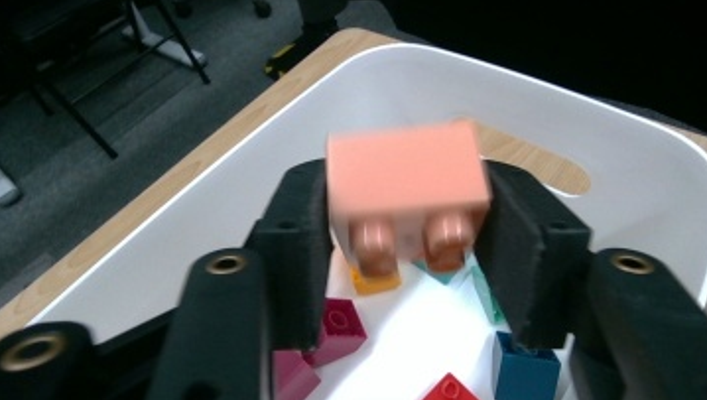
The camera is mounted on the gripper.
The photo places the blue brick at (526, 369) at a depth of 8.8 inches.
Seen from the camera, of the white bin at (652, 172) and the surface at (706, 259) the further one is the white bin at (652, 172).
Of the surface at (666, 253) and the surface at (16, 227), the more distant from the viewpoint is the surface at (16, 227).
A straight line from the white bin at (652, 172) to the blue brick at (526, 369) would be 4.7 inches long.
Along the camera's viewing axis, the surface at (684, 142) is 6.3 inches out.
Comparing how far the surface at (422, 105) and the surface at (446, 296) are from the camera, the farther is the surface at (446, 296).
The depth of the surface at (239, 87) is 64.5 inches.
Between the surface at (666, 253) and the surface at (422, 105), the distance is 5.7 inches.
